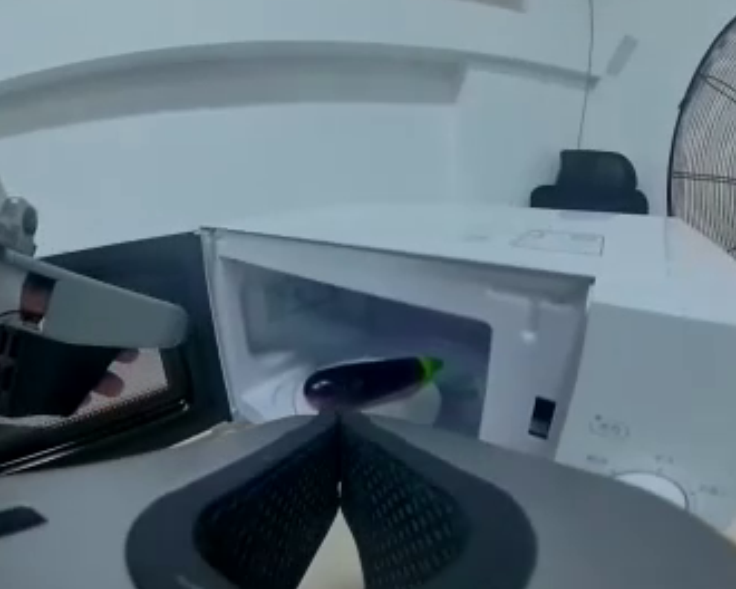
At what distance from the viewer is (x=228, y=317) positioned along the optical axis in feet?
1.174

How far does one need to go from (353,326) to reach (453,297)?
0.387 meters

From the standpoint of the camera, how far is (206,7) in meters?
0.710

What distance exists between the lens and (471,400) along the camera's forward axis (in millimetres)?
376

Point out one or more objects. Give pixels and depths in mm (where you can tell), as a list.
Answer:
- open microwave (672,324)
- eggplant (371,387): 354 mm

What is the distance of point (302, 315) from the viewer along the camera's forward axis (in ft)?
1.591

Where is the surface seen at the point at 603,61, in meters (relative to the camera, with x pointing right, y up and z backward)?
(1.034, 0.946, -1.080)

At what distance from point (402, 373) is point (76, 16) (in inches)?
51.78

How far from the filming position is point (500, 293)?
157 millimetres

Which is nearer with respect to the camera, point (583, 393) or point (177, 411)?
point (583, 393)

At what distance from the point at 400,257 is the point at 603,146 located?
1541mm

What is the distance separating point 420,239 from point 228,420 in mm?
341

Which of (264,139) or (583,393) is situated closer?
(583,393)

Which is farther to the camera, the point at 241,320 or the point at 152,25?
the point at 152,25

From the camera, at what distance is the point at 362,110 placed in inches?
41.96

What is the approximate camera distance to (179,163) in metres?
0.962

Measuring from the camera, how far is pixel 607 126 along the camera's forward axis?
1166mm

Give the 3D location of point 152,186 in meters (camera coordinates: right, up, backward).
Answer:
(-0.724, 0.350, -0.960)
